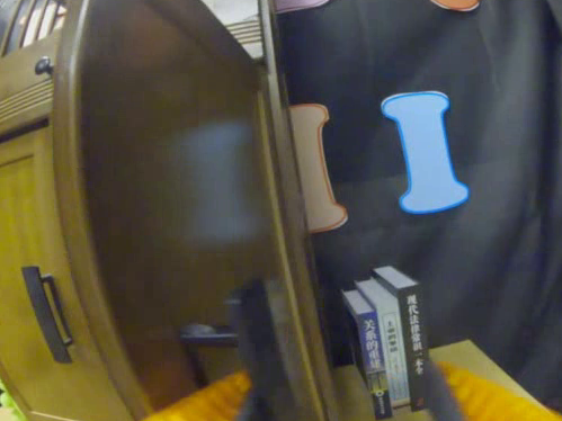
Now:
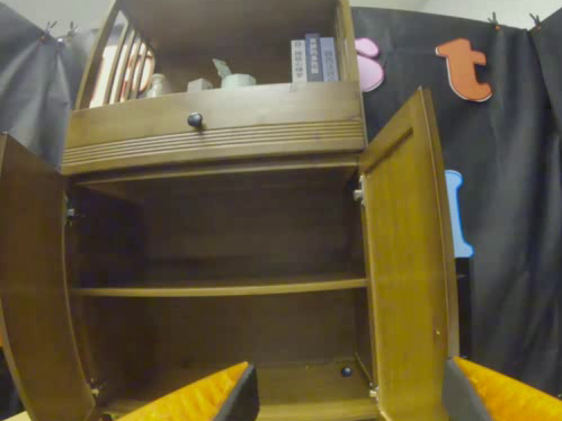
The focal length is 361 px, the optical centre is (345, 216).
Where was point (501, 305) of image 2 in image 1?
[508, 261]
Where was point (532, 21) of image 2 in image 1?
out of view
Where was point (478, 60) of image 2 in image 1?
out of view
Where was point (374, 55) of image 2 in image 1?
out of view
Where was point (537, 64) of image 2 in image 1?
out of view
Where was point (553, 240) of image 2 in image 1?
out of view
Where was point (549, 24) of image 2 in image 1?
out of view
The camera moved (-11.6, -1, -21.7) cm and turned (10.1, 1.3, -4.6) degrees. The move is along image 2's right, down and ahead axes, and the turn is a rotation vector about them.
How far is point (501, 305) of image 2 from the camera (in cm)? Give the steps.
Same point in image 1: (508, 261)
Lens distortion: too large to triangulate
Depth ≈ 102.8 cm
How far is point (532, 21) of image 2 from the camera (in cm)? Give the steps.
Same point in image 1: out of view, so can't triangulate
Depth ≈ 122.5 cm
